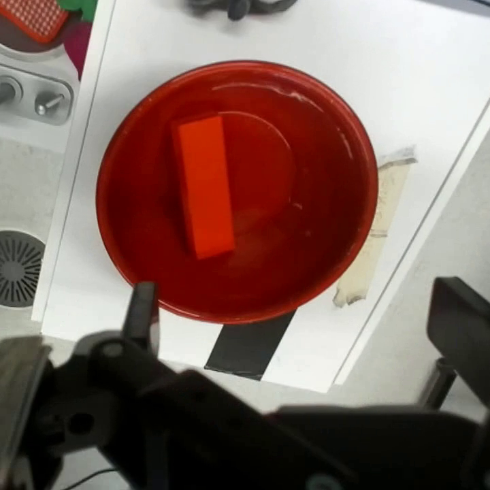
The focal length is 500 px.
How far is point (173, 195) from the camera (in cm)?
31.9
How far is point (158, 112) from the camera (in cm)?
26.8
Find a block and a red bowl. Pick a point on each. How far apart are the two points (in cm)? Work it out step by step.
Block: at (207, 188), depth ≈ 30.0 cm
Red bowl: at (316, 272), depth ≈ 30.3 cm
Offset in the image plane ≈ 8.3 cm
Depth offset = 30.3 - 30.0 = 0.3 cm
Straight-line distance = √(offset in the image plane² + depth offset²) = √(8.3² + 0.3²) = 8.3 cm
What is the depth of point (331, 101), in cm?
25.7
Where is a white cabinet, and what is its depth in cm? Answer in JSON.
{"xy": [425, 75], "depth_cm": 30.4}
